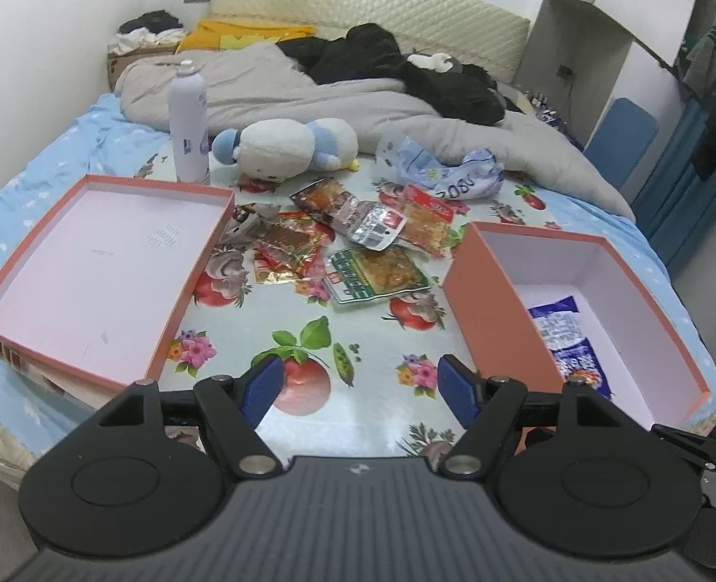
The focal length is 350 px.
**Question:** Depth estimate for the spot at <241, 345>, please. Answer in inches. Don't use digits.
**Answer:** Fifteen inches.

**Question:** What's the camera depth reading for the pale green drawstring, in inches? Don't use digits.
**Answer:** Not in this picture.

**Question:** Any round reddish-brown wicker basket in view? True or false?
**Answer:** False.

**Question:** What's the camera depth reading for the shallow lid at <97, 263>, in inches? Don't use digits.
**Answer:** Sixteen inches.

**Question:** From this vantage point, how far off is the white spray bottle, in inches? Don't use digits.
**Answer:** Seventeen inches.

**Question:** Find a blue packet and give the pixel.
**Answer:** <572, 346>

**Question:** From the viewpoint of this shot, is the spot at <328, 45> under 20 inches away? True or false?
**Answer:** False.

